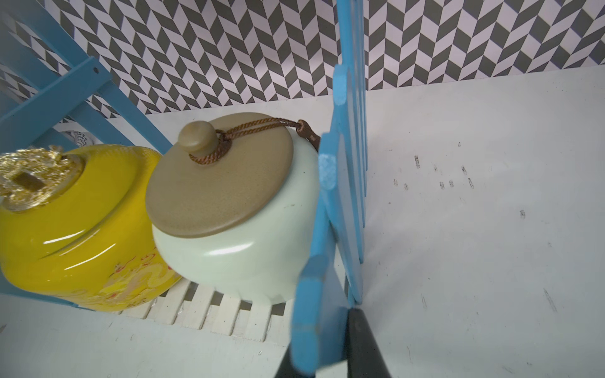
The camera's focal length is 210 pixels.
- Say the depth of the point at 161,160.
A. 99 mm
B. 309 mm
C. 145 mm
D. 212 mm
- C
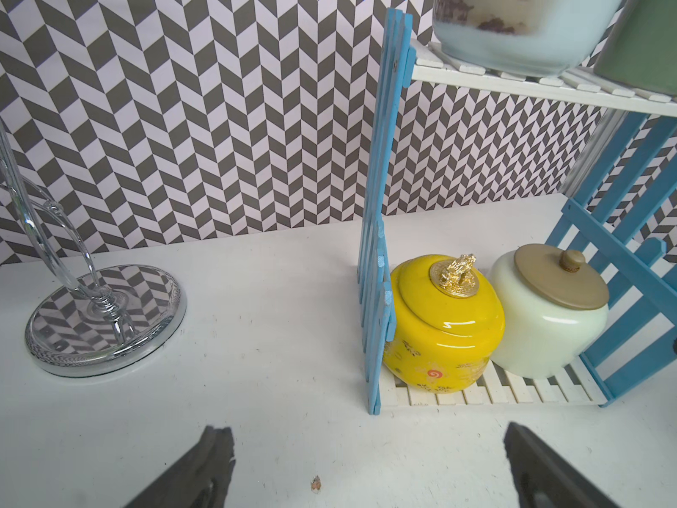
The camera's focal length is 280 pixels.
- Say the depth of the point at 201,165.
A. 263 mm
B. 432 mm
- B
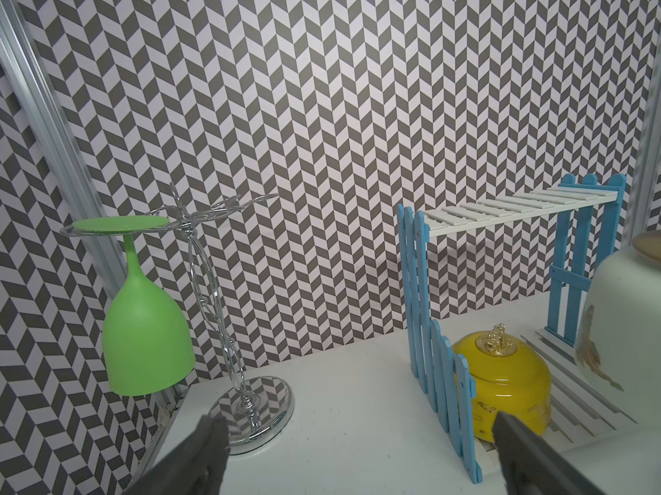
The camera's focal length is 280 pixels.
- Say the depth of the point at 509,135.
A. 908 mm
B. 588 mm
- B
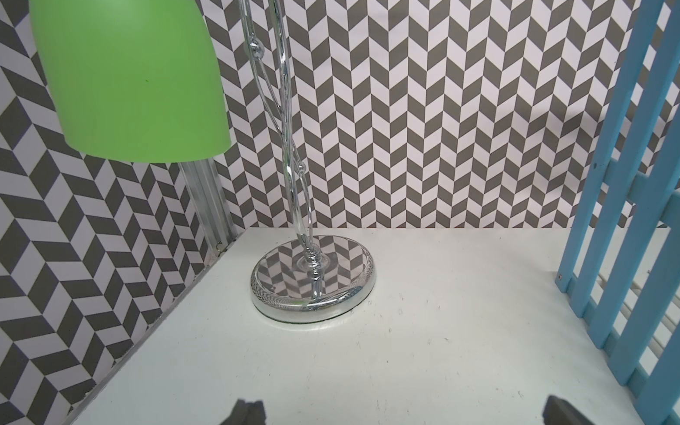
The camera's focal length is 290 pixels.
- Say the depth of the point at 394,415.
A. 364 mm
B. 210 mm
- B
